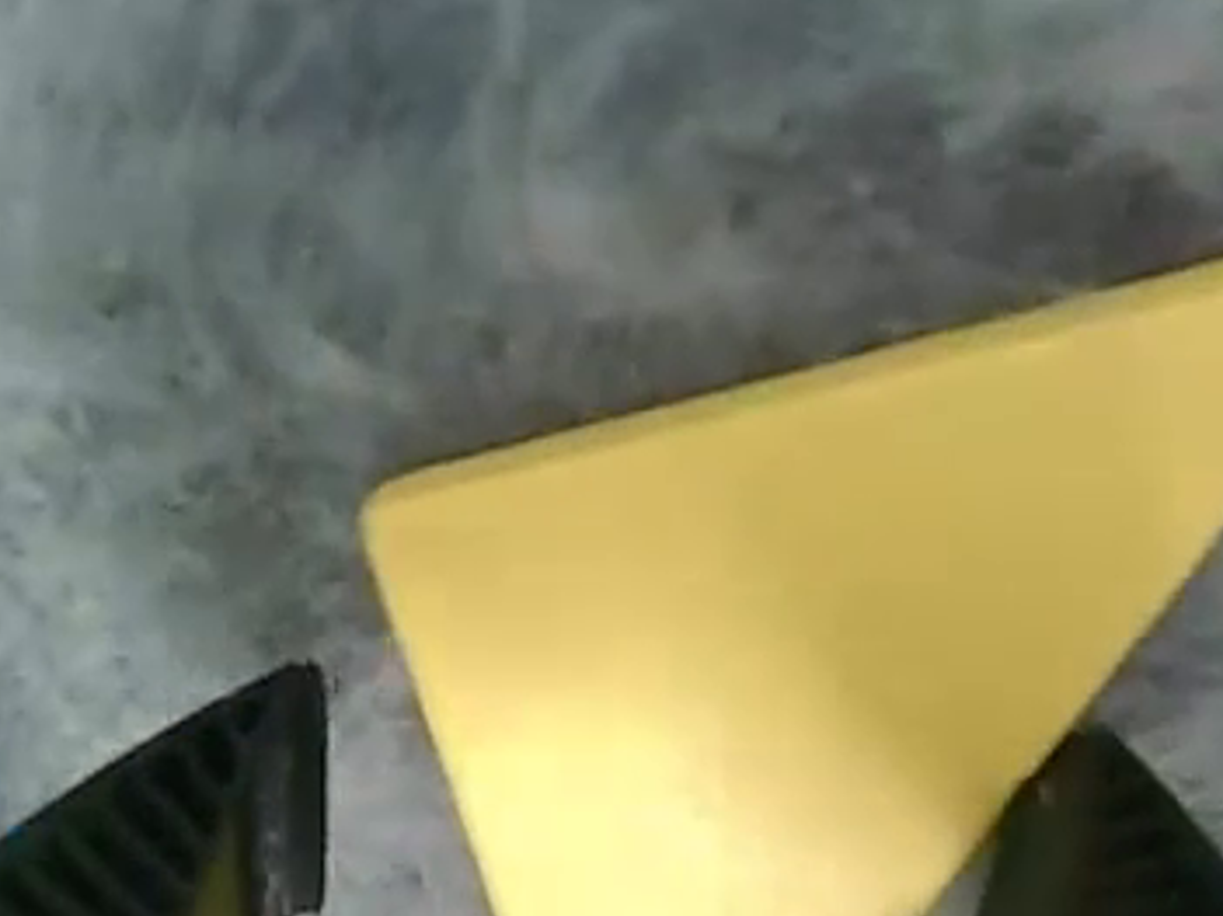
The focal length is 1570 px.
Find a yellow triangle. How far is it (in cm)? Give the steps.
Position in the image: (750, 646)
Edges: (597, 425), (1035, 764)
Size in the image = √((1035 - 597)² + (764 - 425)²) = 554 px
True size ≈ 3.9 cm
Distance = focal length · true size / size in the image = 1570 · 3.9 / 554 = 11.1 cm
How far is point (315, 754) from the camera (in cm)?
11.7
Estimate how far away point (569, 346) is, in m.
0.113
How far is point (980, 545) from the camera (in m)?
0.105
